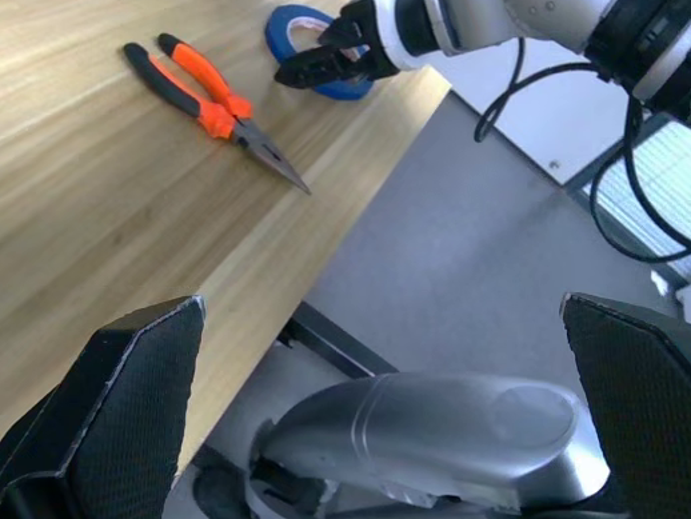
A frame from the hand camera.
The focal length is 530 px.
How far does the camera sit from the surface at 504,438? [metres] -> The camera is 0.344 m from the surface at 504,438.
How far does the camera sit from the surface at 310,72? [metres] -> The camera is 0.420 m from the surface at 310,72.
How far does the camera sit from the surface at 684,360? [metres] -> The camera is 0.071 m from the surface at 684,360.
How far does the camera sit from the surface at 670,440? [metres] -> The camera is 0.072 m from the surface at 670,440.
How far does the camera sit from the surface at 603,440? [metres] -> The camera is 0.091 m from the surface at 603,440.
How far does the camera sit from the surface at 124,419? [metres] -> The camera is 0.069 m from the surface at 124,419.
